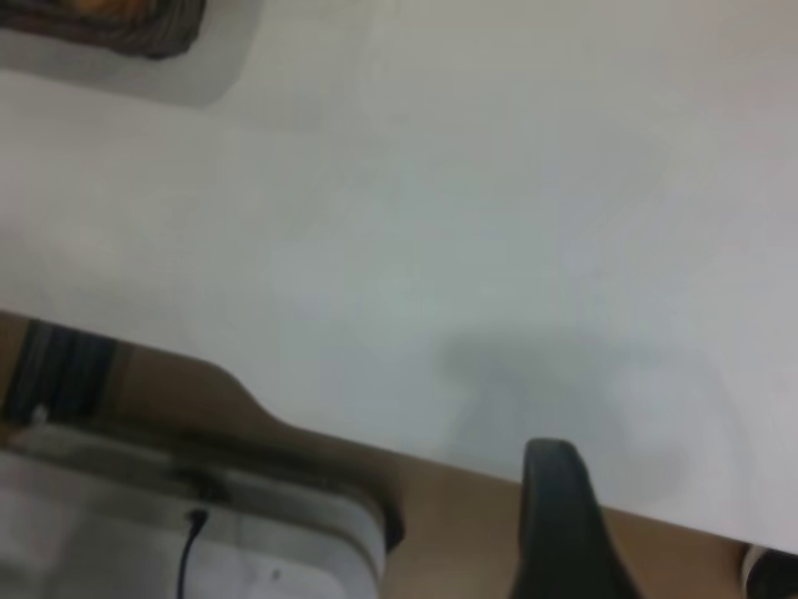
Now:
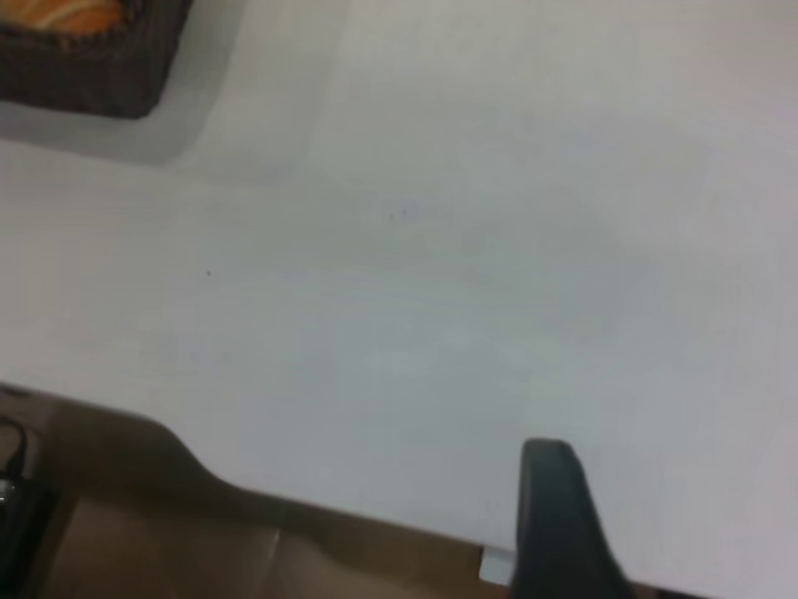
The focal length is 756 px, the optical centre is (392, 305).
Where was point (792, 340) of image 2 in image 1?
out of view
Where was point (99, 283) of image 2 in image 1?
[158, 239]
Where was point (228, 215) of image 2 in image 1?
[275, 166]
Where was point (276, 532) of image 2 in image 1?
hidden
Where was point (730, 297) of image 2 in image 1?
[770, 251]
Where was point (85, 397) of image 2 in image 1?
[157, 348]
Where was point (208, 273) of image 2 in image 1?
[259, 228]
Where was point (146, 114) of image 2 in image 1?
[186, 54]
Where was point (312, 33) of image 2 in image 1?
out of view
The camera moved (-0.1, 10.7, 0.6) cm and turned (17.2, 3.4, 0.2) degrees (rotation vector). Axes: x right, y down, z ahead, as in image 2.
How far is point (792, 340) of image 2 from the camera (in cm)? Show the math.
Match in image 1: out of view, so can't triangulate
Depth by eye ≈ 43.0 cm
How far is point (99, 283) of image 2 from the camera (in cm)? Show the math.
Match in image 1: (158, 239)
Lens distortion: small
Corrected for the turn = (158, 239) rotated by (-17.2, -3.4, -0.2) degrees = (103, 471)
Parallax in y = 471 - 283 = 188 px
Pixels from centre = 471 - 305 = 166 px
Depth = (focal length × move down - pixels from centre × move ahead) / parallax = (756 × 10.7 - 166 × 0.6) / 188 = (8089.2 - 99.6) / 188 = 7989.6 / 188 = 42.5 cm
